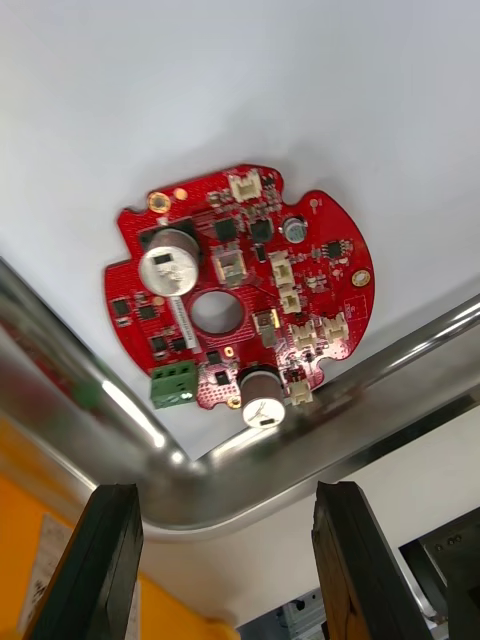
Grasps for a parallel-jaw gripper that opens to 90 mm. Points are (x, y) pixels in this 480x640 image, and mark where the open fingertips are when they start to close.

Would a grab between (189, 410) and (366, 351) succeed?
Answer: Yes

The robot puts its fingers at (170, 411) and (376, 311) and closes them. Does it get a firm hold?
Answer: Yes

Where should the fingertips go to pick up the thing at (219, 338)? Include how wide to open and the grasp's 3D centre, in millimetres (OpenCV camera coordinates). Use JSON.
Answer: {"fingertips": [[120, 266], [377, 221]], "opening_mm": 86, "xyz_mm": [8, -22, 128]}

